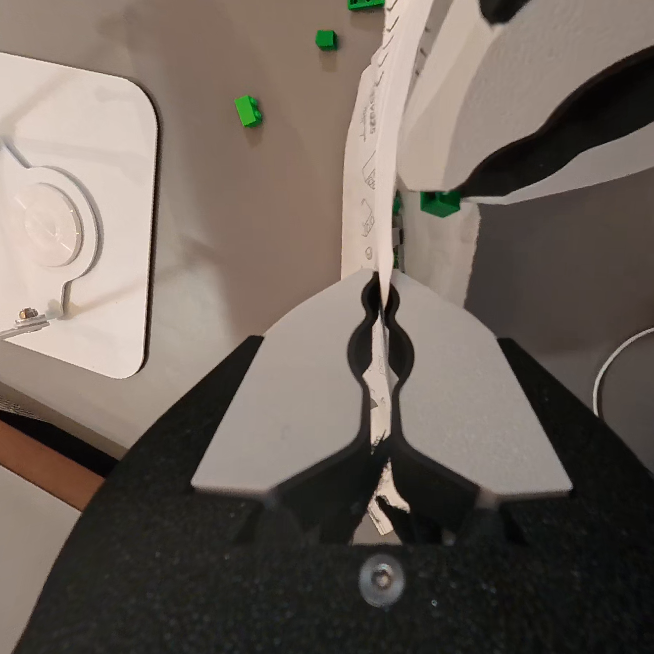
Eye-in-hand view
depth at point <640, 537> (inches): 2.1
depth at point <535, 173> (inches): 3.7
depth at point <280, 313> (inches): 11.5
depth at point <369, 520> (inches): 12.5
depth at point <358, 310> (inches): 4.1
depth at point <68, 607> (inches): 2.3
